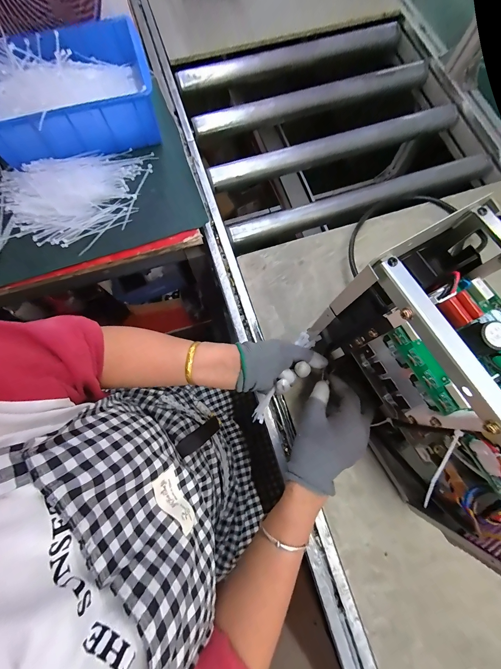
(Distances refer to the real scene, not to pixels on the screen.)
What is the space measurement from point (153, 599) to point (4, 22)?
0.861 meters

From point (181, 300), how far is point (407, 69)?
0.810m

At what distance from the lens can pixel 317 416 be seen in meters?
0.321

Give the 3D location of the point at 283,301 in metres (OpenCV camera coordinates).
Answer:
(0.060, -0.057, 0.452)

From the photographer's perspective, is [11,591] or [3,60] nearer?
[11,591]

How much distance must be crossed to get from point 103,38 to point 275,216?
1.405ft

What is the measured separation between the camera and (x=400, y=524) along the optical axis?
0.353 meters

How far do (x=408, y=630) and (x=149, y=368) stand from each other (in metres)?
0.484

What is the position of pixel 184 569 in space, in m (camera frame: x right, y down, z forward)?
(-0.058, 0.211, 0.220)

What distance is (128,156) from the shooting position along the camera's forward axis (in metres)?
0.497

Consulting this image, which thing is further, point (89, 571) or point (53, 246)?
point (53, 246)

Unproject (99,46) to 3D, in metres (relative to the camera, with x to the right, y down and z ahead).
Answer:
(-0.270, -0.516, 0.476)

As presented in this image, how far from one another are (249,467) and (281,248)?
0.454 meters

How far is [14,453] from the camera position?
172 mm

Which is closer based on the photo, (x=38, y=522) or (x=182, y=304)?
(x=38, y=522)

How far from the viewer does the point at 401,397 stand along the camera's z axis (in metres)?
0.282

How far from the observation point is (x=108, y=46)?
0.483 m

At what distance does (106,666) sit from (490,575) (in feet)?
1.523

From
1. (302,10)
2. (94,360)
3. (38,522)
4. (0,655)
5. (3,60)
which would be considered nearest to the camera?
(0,655)

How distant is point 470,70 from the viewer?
22.32 inches

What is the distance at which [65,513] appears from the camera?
7.09 inches

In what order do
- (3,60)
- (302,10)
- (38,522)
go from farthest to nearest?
1. (302,10)
2. (3,60)
3. (38,522)

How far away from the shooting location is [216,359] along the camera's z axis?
33.2 cm
